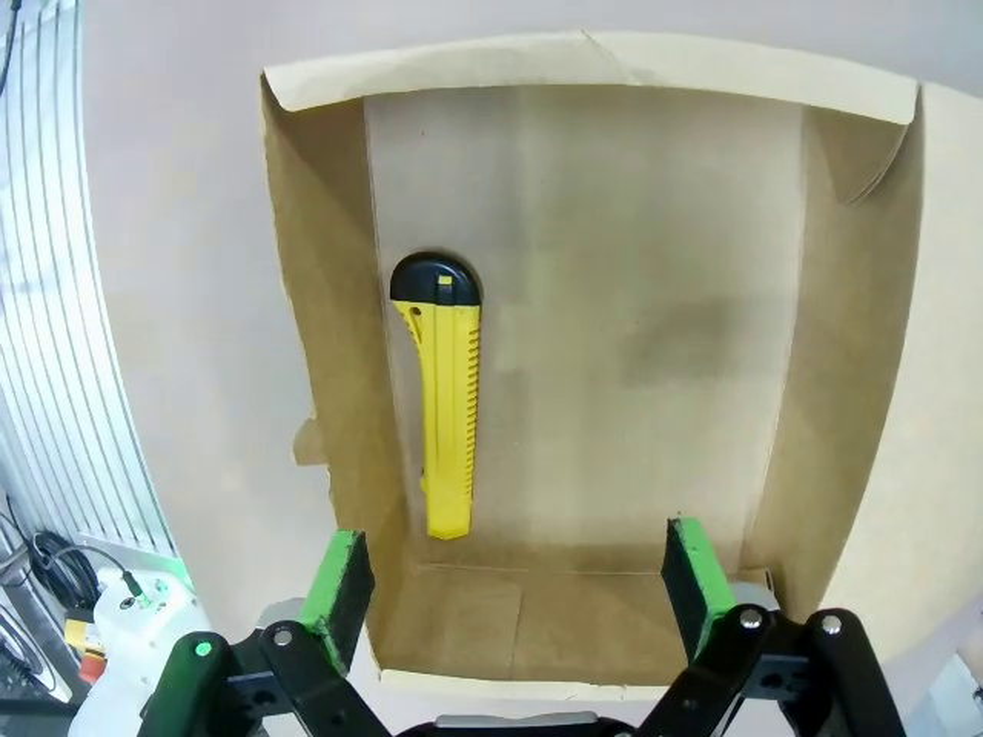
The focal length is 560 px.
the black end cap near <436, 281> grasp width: 2.0 cm
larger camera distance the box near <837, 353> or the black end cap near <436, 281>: the black end cap
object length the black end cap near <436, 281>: 3.5 cm
